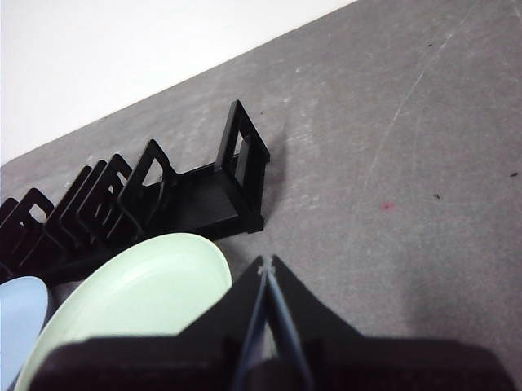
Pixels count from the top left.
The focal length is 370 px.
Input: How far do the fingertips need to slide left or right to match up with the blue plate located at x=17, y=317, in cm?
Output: left 27 cm
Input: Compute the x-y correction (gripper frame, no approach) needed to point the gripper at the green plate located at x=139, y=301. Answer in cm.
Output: left 11 cm, down 12 cm
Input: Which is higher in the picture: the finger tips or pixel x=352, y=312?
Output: the finger tips
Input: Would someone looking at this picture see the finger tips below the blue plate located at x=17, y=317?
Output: no
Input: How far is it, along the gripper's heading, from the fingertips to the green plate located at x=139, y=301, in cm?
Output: 14 cm
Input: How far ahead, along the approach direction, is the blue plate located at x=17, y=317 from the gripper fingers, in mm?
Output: 211 mm
